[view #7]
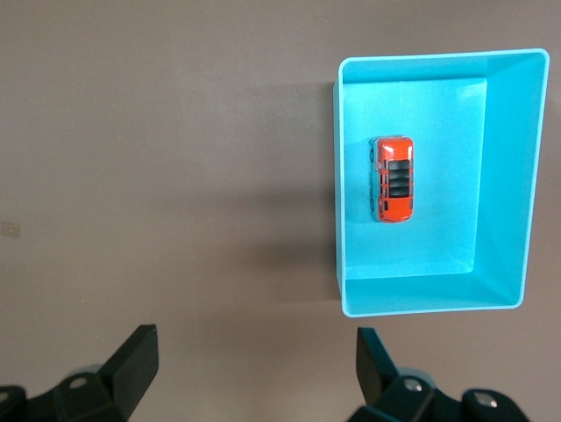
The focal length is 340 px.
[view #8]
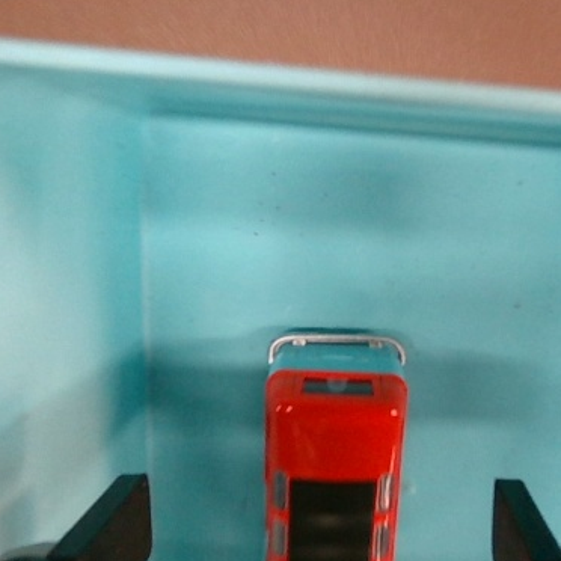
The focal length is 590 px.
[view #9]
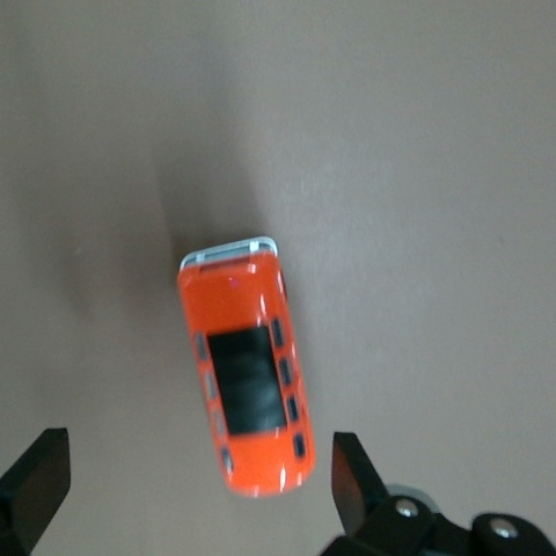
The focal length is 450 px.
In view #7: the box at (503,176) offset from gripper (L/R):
31 cm to the right
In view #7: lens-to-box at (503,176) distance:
46 cm
